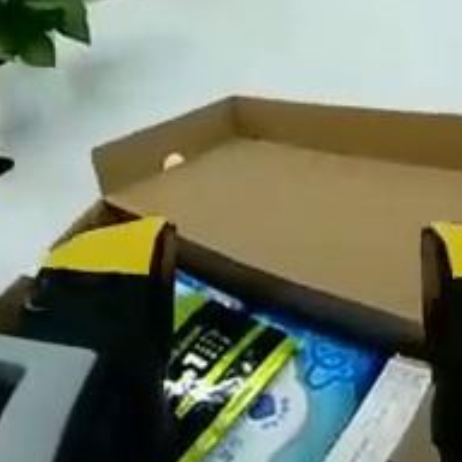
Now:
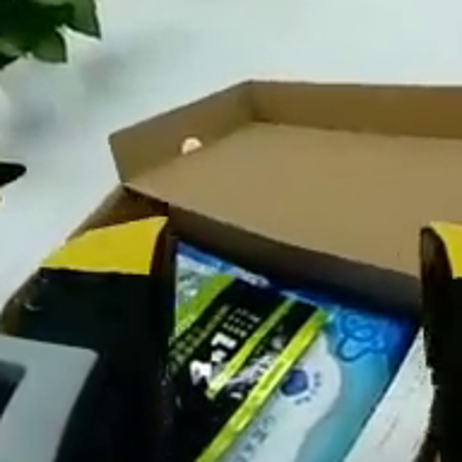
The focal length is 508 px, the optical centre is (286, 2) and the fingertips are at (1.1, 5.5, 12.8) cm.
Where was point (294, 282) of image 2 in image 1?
[267, 307]
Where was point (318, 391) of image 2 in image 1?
[285, 416]
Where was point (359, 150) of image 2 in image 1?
[340, 173]
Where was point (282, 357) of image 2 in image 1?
[252, 380]
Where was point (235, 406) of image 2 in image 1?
[202, 427]
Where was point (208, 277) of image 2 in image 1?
[183, 297]
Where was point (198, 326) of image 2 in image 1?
[172, 344]
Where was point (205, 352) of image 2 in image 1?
[177, 371]
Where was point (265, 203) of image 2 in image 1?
[244, 224]
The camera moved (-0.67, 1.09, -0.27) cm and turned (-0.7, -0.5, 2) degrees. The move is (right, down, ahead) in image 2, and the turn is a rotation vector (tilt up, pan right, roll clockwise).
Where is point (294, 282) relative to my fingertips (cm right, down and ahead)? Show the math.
In image 1: (267, 307)
Lens distortion: too large to triangulate
Depth ≈ 25.5 cm
Right of the camera ≈ 0.5 cm
Down from the camera ≈ 15.9 cm
Offset = (right, down, depth) - fingertips = (0.5, 15.9, 25.5) - (1.1, 5.5, 12.8) = (-0.6, 10.4, 12.7) cm
Between the fingers? no
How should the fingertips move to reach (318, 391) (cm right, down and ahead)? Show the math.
In image 1: (285, 416)
Lens distortion: too large to triangulate
Depth ≈ 17.9 cm
Right of the camera ≈ 1.5 cm
Down from the camera ≈ 17.6 cm
Offset = (right, down, depth) - fingertips = (1.5, 17.6, 17.9) - (1.1, 5.5, 12.8) = (0.4, 12.1, 5.1) cm
Between the fingers? no
